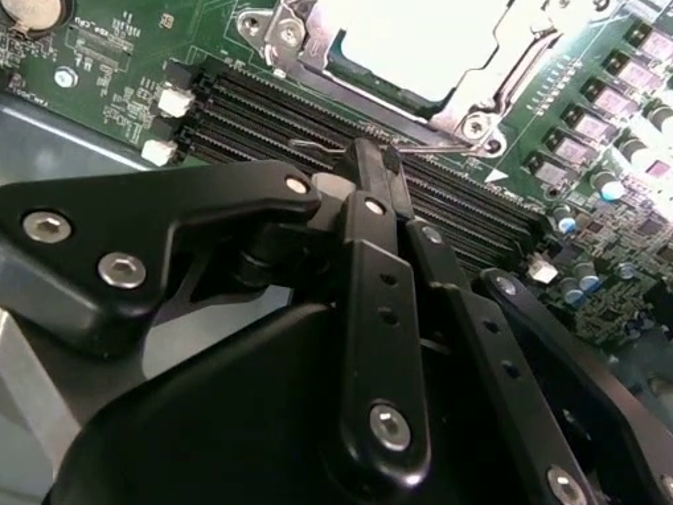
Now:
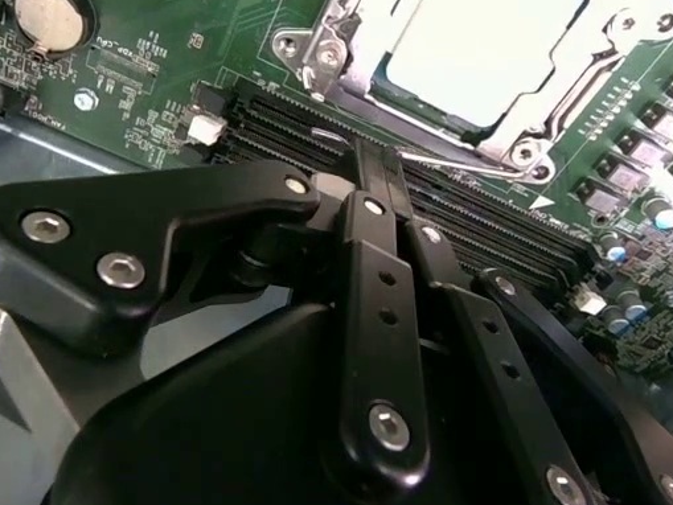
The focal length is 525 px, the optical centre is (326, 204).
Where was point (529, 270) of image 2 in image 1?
[488, 242]
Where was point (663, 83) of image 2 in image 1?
[603, 61]
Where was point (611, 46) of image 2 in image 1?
[550, 25]
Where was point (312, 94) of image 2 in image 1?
[275, 71]
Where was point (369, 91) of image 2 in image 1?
[326, 68]
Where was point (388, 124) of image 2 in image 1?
[346, 100]
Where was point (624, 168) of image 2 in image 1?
[570, 141]
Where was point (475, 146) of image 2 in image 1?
[428, 119]
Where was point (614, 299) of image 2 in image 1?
[570, 271]
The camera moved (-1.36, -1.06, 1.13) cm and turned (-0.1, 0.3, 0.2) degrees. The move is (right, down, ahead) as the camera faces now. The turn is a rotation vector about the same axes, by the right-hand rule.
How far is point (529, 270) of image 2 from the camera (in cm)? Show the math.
In image 1: (488, 242)
Lens distortion: small
Corrected for the turn = (488, 242) rotated by (0.1, -0.3, -0.2) degrees = (485, 240)
Shift in x = 485 - 529 = -44 px
Pixels from centre = 485 - 326 = 159 px
Depth = (focal length × move right - pixels from centre × move ahead) / shift = (525 × (-1.36) - 159 × 1.13) / (-44) = (-714 - 179.67) / (-44) = -893.67 / (-44) = 20.3 cm
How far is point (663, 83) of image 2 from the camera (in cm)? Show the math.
In image 1: (603, 61)
Lens distortion: small
Corrected for the turn = (603, 61) rotated by (0.1, -0.3, -0.2) degrees = (599, 59)
Shift in x = 599 - 663 = -64 px
Pixels from centre = 599 - 326 = 273 px
Depth = (focal length × move right - pixels from centre × move ahead) / shift = (525 × (-1.36) - 273 × 1.13) / (-64) = (-714 - 308.49) / (-64) = -1022.49 / (-64) = 16.0 cm
